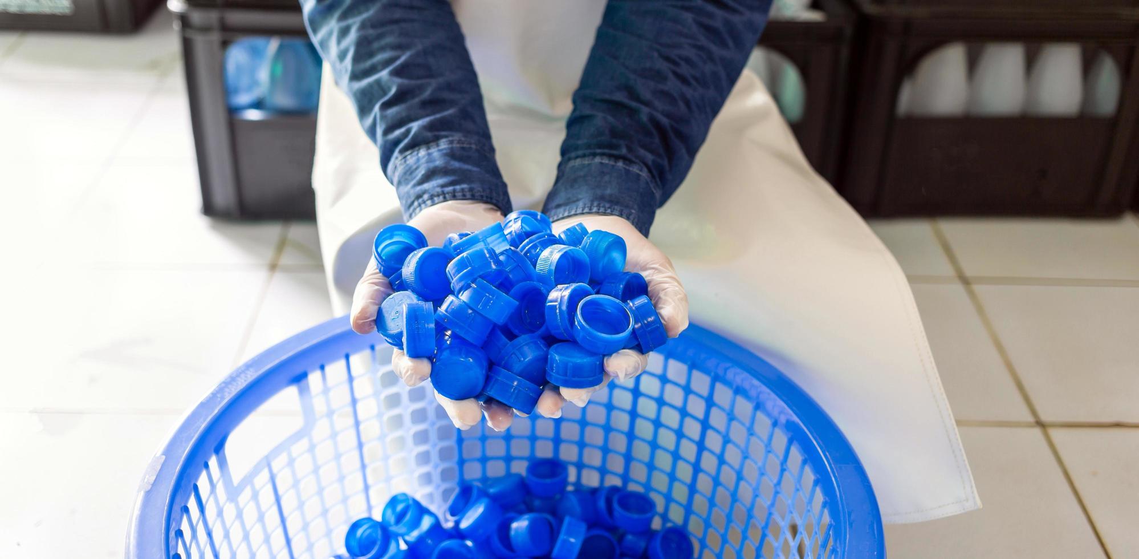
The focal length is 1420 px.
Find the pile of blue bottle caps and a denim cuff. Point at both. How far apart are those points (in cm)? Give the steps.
Pile of blue bottle caps: at (513, 306), depth: about 94.2 cm
Denim cuff: at (448, 175), depth: about 108.8 cm
Difference in the image plane: about 11.1 cm
Depth difference = 108.8 - 94.2 = 14.6 cm
Distance = sqrt(difference in the image plane^2 + depth difference^2) = sqrt(11.1^2 + 14.6^2) = 18.3 cm
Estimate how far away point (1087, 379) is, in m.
1.492
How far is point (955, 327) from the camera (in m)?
1.576
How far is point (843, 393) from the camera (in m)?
1.134
